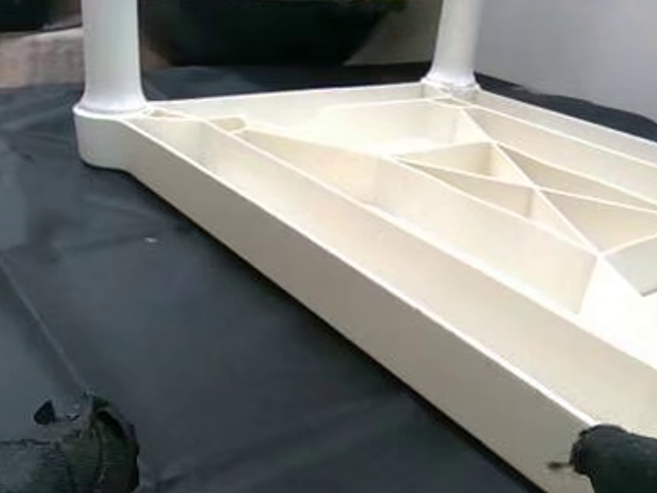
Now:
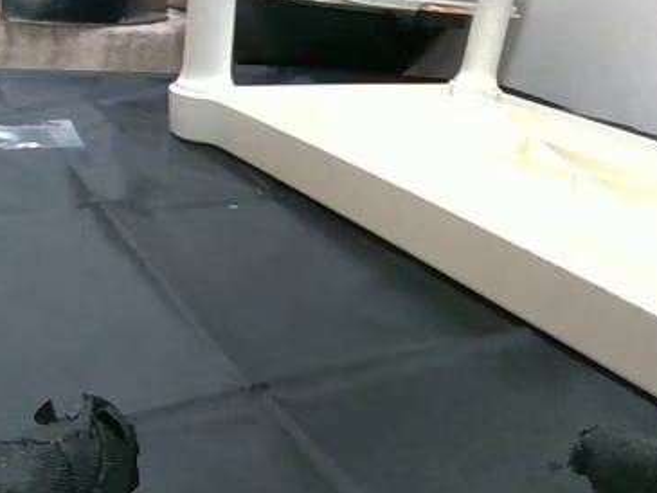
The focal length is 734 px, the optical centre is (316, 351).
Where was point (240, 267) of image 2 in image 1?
[151, 319]
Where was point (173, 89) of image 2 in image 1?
[77, 110]
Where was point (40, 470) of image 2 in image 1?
on the gripper
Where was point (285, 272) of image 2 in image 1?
[203, 321]
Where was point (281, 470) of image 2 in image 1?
out of view
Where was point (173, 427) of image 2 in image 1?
out of view
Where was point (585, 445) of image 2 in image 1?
on the gripper
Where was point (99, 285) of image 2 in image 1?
out of view
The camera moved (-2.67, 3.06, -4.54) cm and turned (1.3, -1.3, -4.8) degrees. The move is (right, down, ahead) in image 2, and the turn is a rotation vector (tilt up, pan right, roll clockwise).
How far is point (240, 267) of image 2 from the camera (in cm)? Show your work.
Match in image 1: (151, 319)
Lens distortion: small
With the camera's turn undone = (151, 319) rotated by (-1.3, 1.3, 4.8) degrees = (171, 323)
Shift in x = 171 - 240 = -69 px
Pixels from centre = 171 - 316 = -145 px
Depth = (focal length × move right - pixels from centre × move ahead) / shift = (734 × (-2.67) - (-145) × (-4.54)) / (-69) = (-1959.78 - 658.3) / (-69) = -2618.08 / (-69) = 37.9 cm
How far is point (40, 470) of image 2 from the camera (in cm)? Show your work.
Match in image 1: it moves with the camera, so can't triangulate
Depth ≈ 7.6 cm
